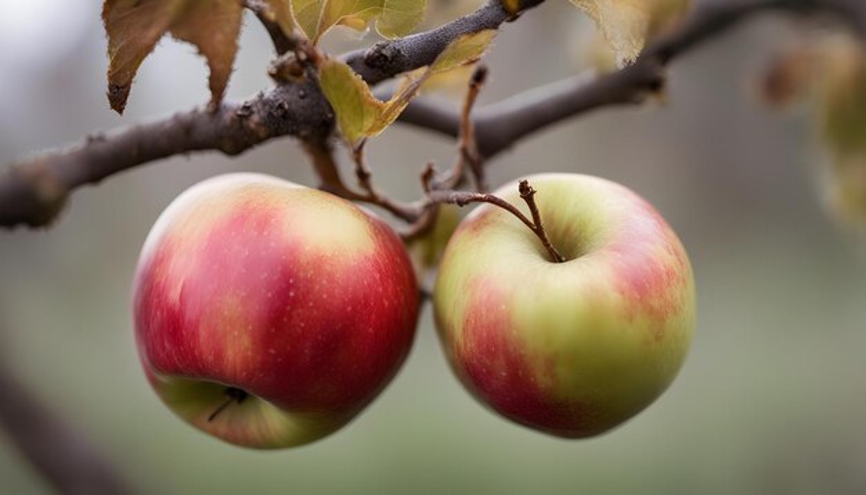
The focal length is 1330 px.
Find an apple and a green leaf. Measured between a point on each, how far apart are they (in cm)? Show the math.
Apple: at (271, 310), depth ≈ 34.9 cm
Green leaf: at (385, 112), depth ≈ 33.5 cm
Gap in the image plane ≈ 5.9 cm
Depth gap = 34.9 − 33.5 = 1.4 cm
Total distance = √(gap in the image plane² + depth gap²) = √(5.9² + 1.4²) = 6.1 cm
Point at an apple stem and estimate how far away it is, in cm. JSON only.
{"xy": [504, 205], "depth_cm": 34.6}
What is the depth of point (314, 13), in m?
0.344
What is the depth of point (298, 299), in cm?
35.0
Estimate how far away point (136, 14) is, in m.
0.314
